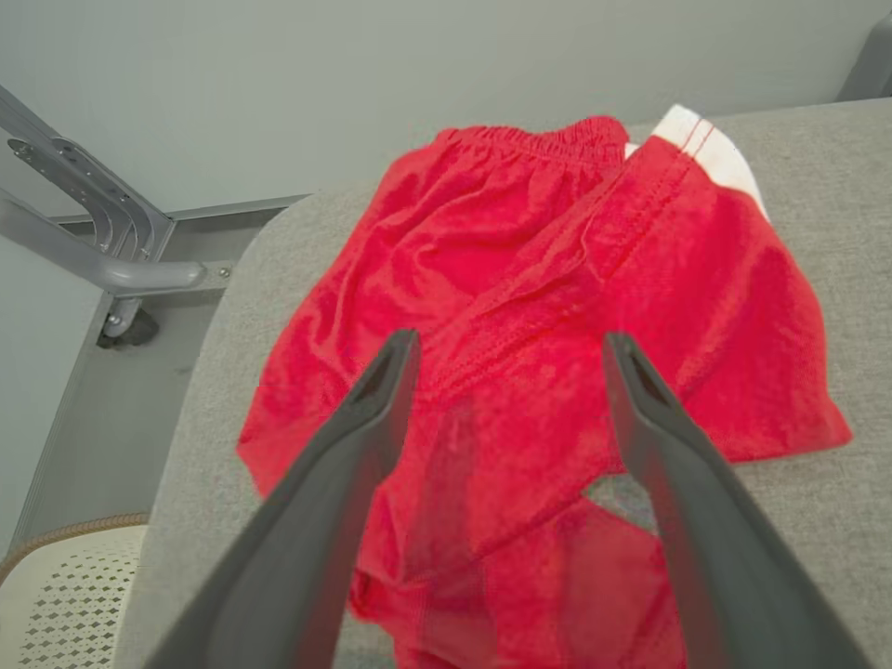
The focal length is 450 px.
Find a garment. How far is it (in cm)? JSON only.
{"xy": [540, 240], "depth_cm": 15.7}
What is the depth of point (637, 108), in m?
0.510
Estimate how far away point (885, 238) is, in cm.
17.1
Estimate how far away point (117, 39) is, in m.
0.455
